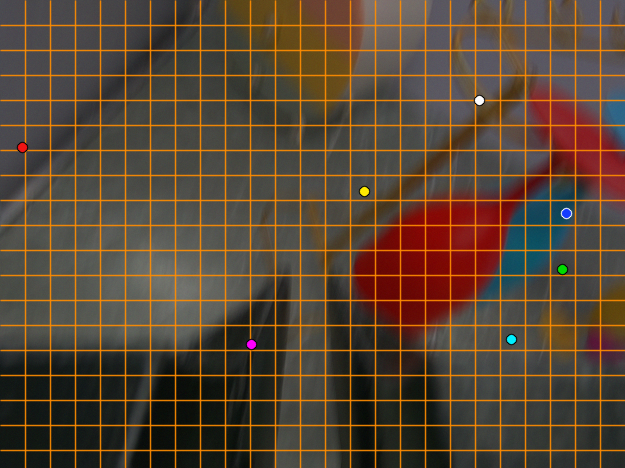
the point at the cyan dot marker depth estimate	55.5 centimetres
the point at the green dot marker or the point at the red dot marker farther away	The point at the green dot marker
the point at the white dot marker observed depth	18.0 centimetres
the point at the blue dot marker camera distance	26.5 centimetres
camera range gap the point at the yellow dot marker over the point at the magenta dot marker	50.0 centimetres
